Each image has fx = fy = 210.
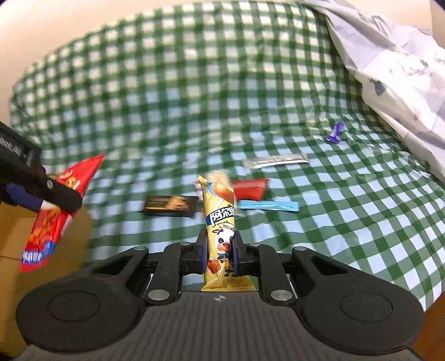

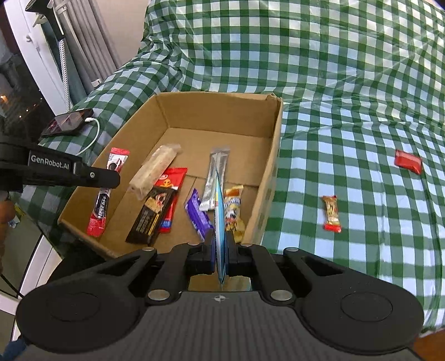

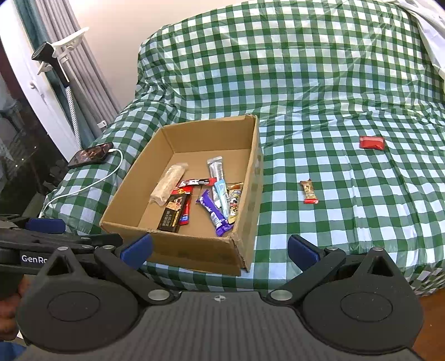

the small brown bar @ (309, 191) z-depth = 0.430 meters
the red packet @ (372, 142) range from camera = 0.469 meters
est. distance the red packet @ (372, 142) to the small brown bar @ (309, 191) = 0.277 meters
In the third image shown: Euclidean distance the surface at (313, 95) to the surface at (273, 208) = 0.476 meters
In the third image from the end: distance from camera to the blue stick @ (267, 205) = 0.370 meters
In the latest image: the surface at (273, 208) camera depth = 0.441 meters
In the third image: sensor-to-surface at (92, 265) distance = 0.075 meters
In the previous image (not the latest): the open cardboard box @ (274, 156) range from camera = 0.266 meters
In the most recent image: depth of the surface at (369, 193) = 0.382 meters
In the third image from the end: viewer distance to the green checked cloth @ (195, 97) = 0.555 meters
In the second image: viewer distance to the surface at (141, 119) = 0.403 meters
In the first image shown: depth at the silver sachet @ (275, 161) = 0.470 meters
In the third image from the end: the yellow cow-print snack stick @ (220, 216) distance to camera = 0.141 meters
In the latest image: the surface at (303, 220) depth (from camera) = 0.394 meters
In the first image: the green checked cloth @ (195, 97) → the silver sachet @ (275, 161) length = 0.292 meters
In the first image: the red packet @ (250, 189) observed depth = 0.396 meters
